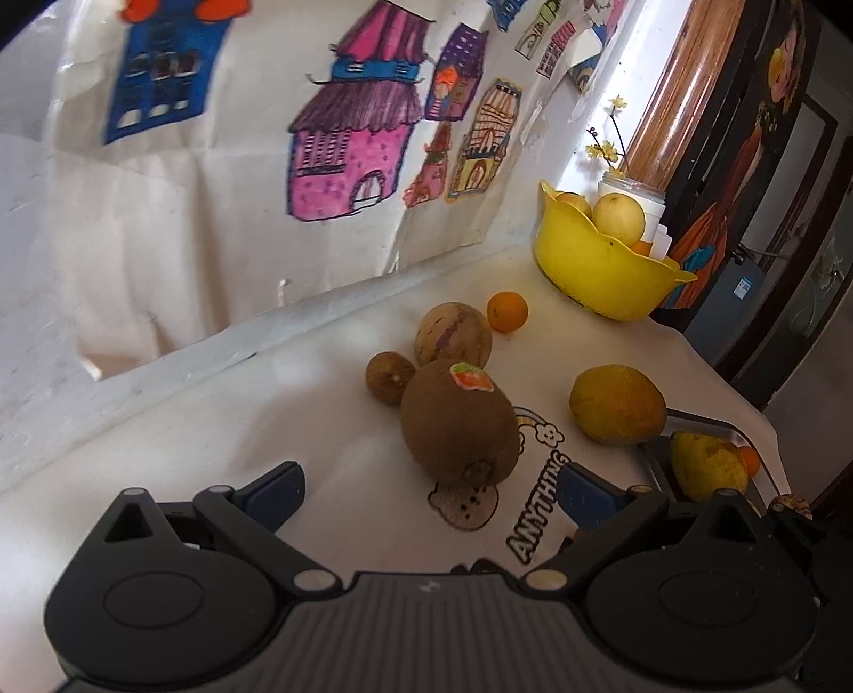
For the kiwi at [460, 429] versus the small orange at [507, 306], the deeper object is the small orange.
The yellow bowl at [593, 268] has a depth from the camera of 37.8 cm.
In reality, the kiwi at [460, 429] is 4.9 cm wide.
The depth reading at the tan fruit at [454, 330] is 22.6 cm.
